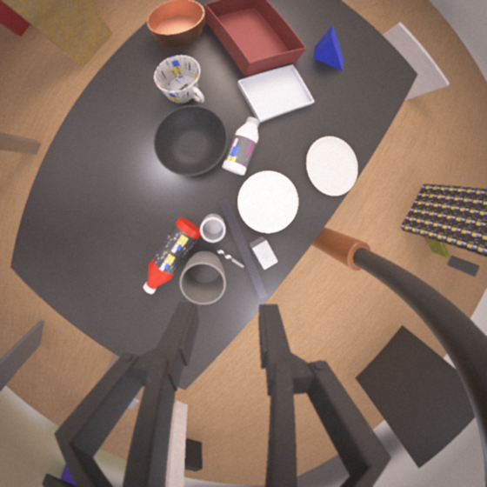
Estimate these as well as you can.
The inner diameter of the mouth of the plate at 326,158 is 151mm.
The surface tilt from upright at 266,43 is 90°.
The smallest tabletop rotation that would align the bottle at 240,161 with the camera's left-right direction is 69°.
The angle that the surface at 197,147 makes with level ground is 0°.
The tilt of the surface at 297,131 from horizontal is 0°.
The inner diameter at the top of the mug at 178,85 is 97mm.
